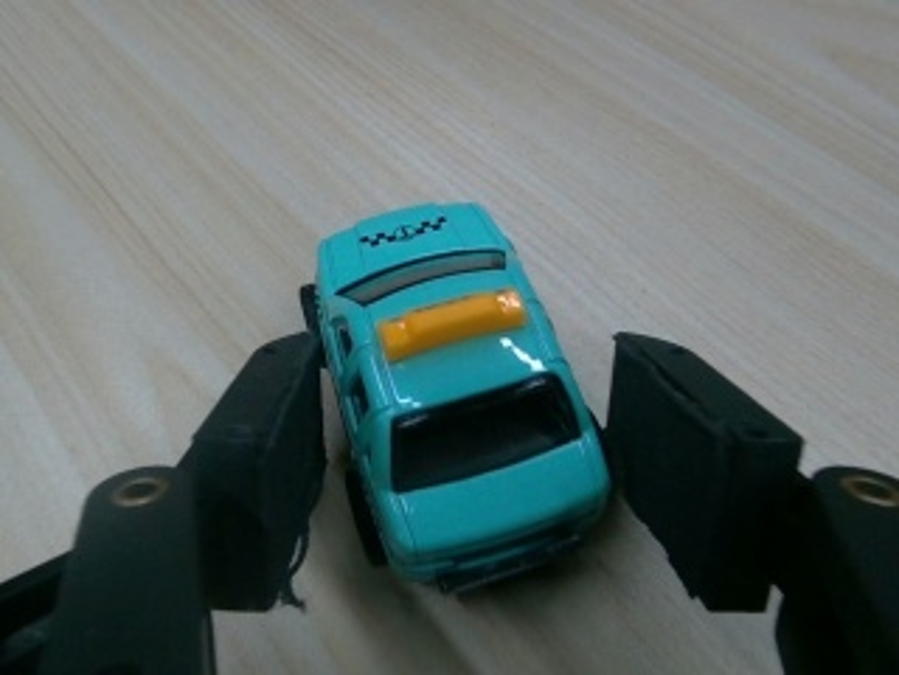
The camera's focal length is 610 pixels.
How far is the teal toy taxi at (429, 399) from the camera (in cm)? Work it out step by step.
True size ~ 3.1 cm
Edges: (345, 421), (566, 365)
Size in the image = sqrt((566 - 345)**2 + (421 - 365)**2) = 228 px
Depth = focal length * true size / size in the image = 610 * 3.1 / 228 = 8.3 cm
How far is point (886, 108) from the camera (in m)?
0.149
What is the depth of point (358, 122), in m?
0.154
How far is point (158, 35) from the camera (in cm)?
17.3
